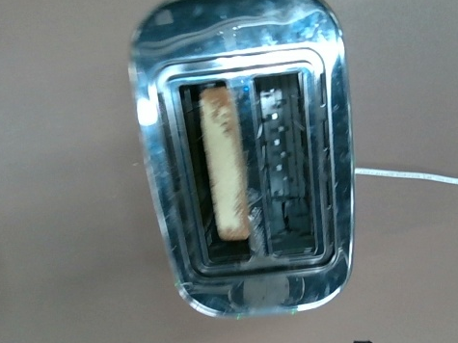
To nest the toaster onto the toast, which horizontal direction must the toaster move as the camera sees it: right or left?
left
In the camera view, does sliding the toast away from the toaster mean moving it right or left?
left
